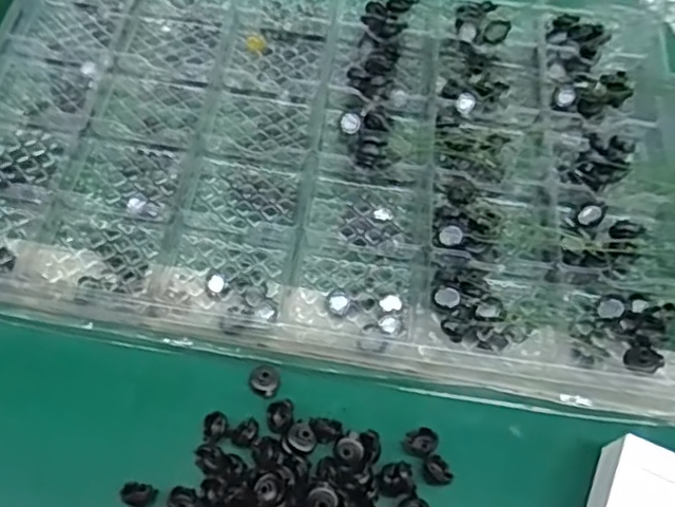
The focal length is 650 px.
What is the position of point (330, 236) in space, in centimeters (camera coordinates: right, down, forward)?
(-0.5, -0.9, 37.9)

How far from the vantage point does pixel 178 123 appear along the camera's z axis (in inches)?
16.57

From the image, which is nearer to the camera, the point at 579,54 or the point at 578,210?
the point at 578,210

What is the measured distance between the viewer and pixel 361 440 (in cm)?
32.1

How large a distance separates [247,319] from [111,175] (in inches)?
5.05

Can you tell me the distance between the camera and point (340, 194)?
39.9 cm

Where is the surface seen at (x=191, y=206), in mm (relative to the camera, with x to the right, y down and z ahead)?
(-86, -27, 374)

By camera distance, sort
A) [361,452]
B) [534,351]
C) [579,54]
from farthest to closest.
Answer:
[579,54]
[534,351]
[361,452]

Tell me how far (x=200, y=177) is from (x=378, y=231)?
111mm

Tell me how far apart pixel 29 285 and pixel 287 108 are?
20.4cm

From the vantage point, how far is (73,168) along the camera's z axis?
0.38 m

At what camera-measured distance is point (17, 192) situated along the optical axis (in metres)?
0.36

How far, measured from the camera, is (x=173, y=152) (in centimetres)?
40.5

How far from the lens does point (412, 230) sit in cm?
39.5

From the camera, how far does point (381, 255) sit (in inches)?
14.86

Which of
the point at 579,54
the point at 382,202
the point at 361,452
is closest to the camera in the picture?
the point at 361,452

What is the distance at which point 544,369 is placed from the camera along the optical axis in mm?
352

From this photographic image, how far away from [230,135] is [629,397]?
0.894 feet

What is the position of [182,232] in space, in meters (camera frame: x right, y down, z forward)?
(-0.089, -0.012, 0.365)

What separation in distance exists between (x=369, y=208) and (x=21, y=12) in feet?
0.91

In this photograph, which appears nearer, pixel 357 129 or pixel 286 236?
pixel 286 236

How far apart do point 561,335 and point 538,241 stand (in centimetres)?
6.0
